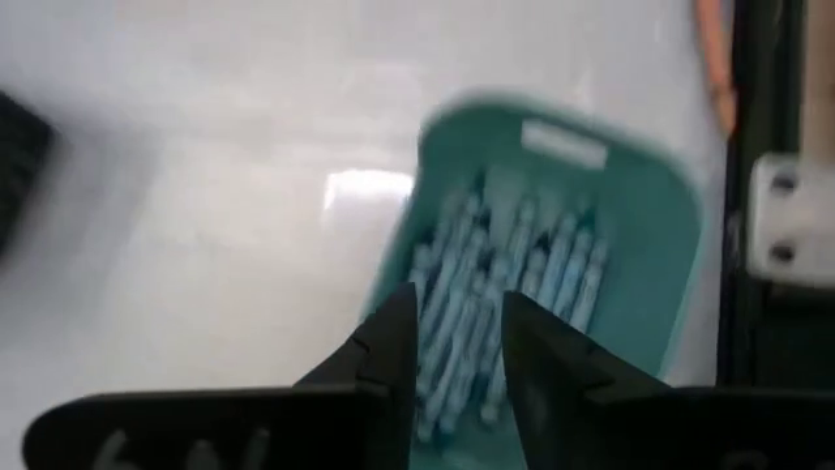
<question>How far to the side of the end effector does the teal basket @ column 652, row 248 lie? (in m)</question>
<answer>Right 0.081 metres.</answer>
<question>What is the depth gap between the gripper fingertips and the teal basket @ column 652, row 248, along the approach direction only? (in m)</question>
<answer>0.059 metres.</answer>
